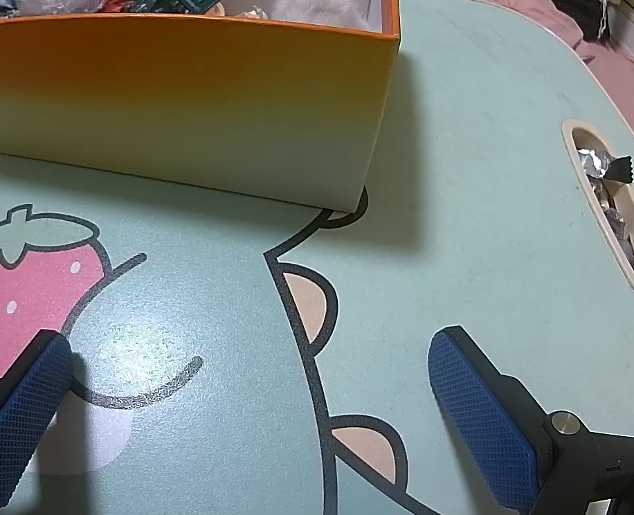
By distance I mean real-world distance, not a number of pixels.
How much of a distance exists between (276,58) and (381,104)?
3.0cm

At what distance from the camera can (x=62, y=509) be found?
0.273 feet

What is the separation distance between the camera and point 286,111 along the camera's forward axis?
110 millimetres

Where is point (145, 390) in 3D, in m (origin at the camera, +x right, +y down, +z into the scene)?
(-0.045, 0.037, 0.106)

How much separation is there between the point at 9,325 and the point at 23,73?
0.265ft

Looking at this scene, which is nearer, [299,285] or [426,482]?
[426,482]

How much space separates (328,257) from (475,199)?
6.5 cm

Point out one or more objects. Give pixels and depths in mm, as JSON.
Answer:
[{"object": "mint lap table", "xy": [491, 190], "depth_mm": 160}, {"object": "orange box", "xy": [138, 86], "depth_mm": 104}]

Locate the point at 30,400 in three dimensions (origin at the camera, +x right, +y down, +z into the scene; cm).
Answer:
(-6.2, 3.4, 7.6)

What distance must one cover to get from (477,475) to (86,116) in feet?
0.526

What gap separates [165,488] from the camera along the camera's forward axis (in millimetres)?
93

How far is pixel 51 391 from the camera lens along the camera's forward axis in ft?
0.289

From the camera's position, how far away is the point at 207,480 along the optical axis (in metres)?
0.096

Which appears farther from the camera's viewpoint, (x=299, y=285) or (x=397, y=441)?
(x=299, y=285)

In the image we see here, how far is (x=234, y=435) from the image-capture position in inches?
4.07

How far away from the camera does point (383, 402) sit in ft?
0.369

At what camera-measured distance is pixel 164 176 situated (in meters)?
0.139

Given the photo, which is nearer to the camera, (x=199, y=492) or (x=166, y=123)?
(x=199, y=492)
